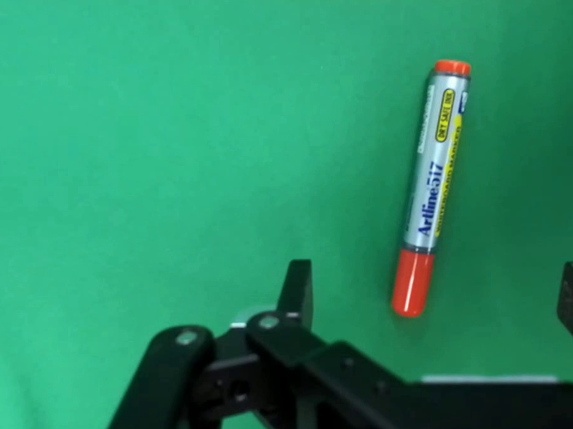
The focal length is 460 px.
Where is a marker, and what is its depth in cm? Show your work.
Pixel: (446, 91)
Edges: (409, 316), (452, 60)
Size in the image = √((452 - 409)² + (316 - 60)²) = 260 px
True size ≈ 12.7 cm
Depth = focal length · true size / size in the image = 460 · 12.7 / 260 = 22.5 cm
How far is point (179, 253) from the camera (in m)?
0.24
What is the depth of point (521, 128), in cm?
23.2
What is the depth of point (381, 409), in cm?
7.9
